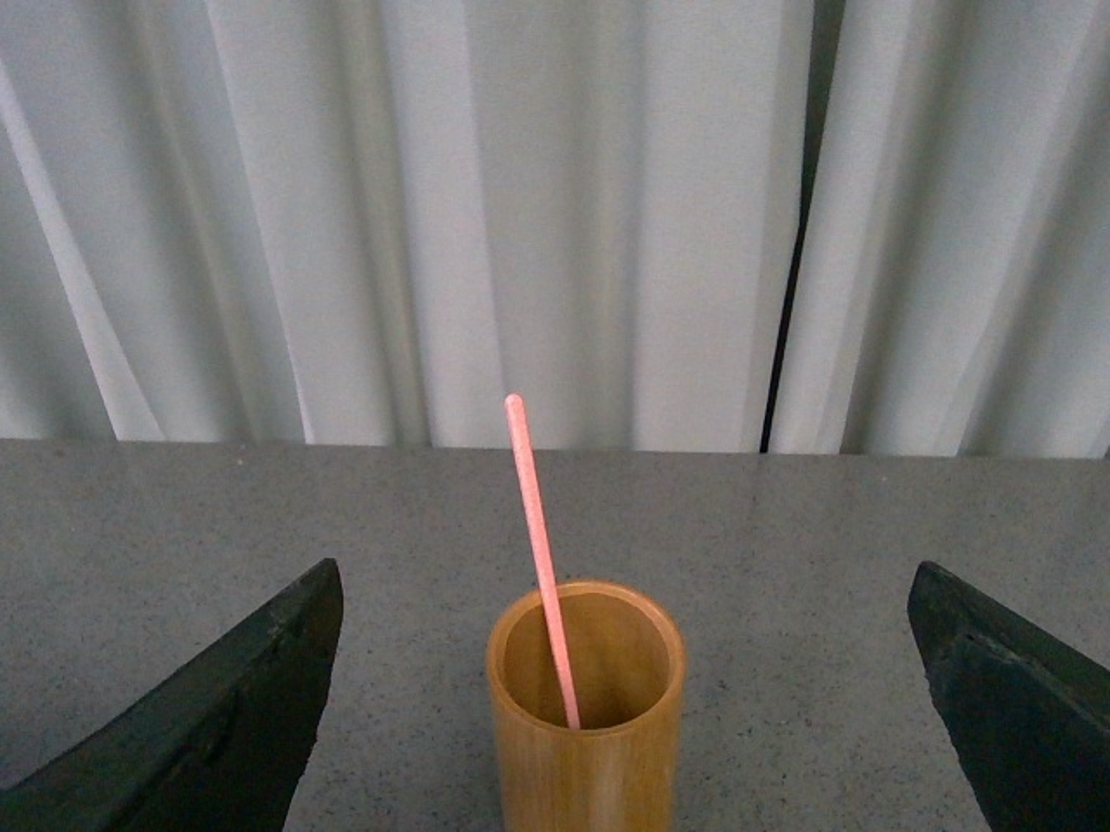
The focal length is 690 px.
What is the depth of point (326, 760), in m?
0.385
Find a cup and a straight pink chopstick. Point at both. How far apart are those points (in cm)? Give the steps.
Cup: at (602, 775), depth ≈ 26.0 cm
Straight pink chopstick: at (514, 406), depth ≈ 30.1 cm
Gap across the image ≈ 14.6 cm
Depth gap = 30.1 − 26.0 = 4.1 cm
Distance = √(gap across the image² + depth gap²) = √(14.6² + 4.1²) = 15.2 cm
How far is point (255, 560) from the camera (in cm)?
53.0
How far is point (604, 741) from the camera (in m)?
0.252
